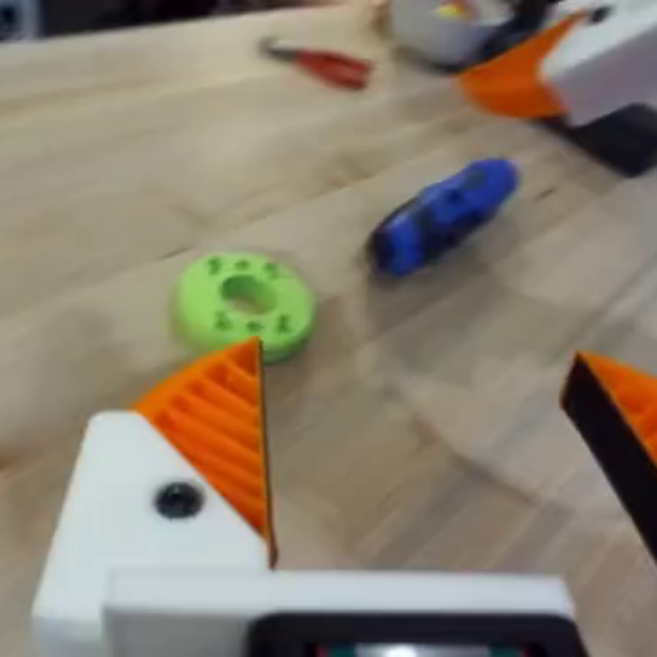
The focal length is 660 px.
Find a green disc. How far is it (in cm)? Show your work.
Location: (243, 298)
Edges: (178, 290), (312, 318)
Apparent size = sqrt((312 - 178)^2 + (318 - 290)^2) = 137 px
Real size: about 8.7 cm
Distance = focal length * real size / apparent size = 660 * 8.7 / 137 = 41.9 cm
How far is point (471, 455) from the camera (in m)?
0.406
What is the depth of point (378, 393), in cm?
42.3
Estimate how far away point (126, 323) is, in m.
0.414
